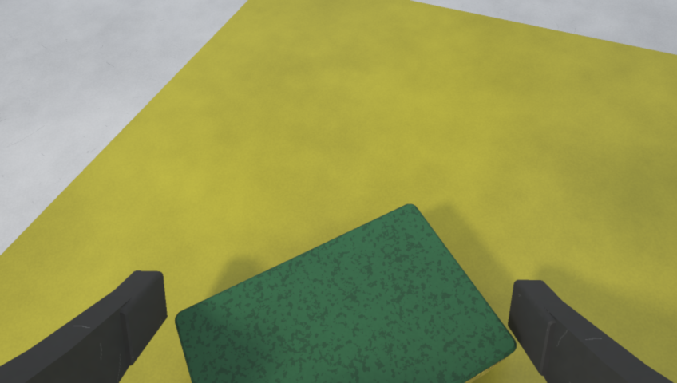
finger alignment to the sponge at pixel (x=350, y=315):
Right by 0.4 centimetres, then down by 0.0 centimetres.
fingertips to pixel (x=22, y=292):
13.3 centimetres.
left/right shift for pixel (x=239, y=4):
Left by 6.8 centimetres.
